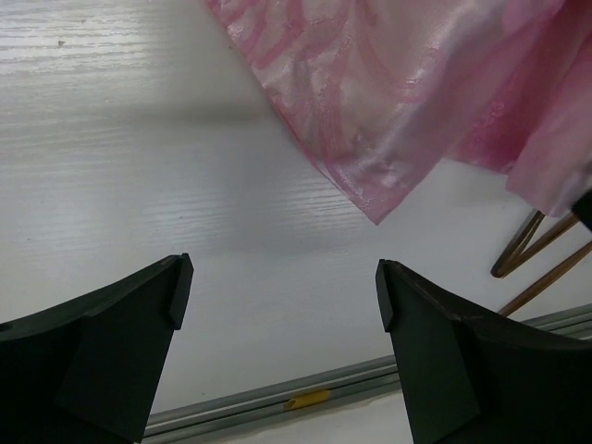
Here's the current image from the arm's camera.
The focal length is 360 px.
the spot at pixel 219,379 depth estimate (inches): 11.3
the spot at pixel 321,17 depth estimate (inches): 7.2
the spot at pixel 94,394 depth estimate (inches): 3.4
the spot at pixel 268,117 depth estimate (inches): 7.8
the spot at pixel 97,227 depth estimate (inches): 7.9
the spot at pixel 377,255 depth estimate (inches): 10.8
